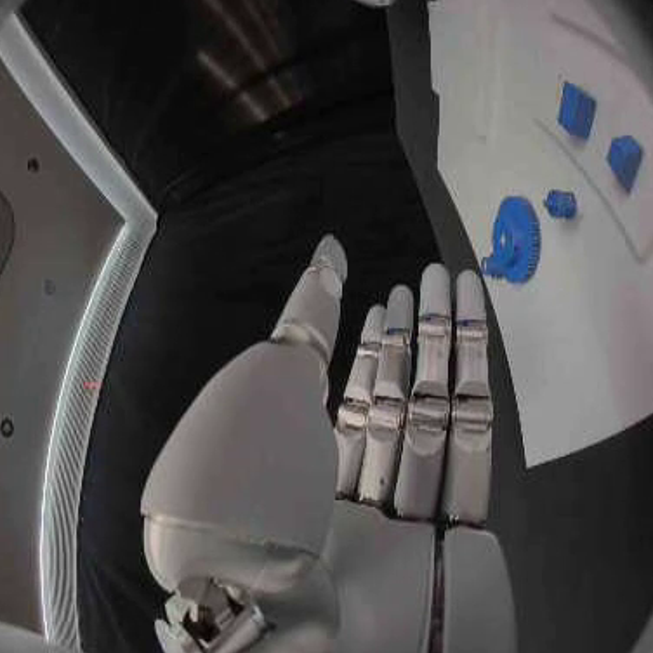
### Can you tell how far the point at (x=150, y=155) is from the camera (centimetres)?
107.6

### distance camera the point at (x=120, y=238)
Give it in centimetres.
113.4

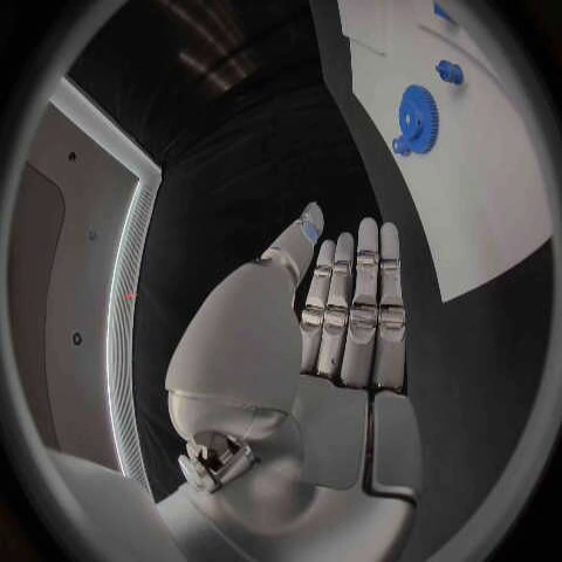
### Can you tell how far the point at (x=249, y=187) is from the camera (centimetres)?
82.5

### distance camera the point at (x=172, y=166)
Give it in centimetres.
117.1

